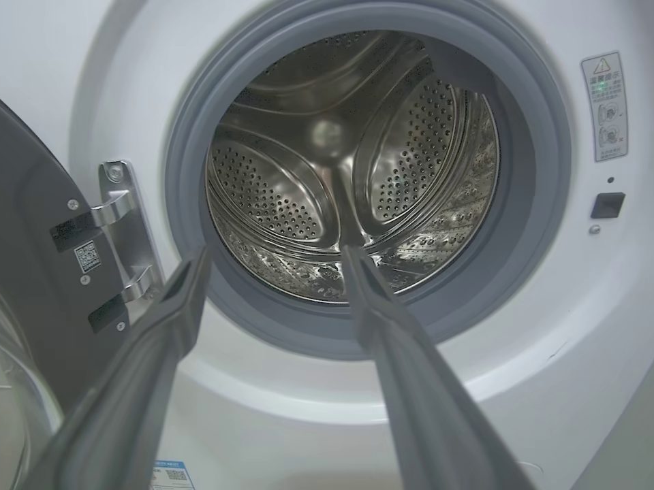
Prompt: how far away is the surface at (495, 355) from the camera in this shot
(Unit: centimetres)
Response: I'd say 39.0 cm.

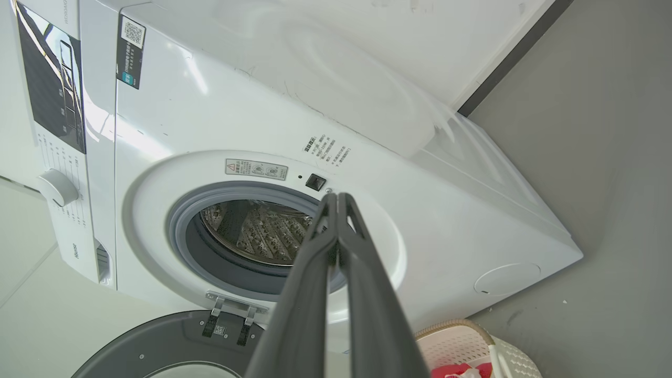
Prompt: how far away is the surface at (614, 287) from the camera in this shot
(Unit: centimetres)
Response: I'd say 39.0 cm.

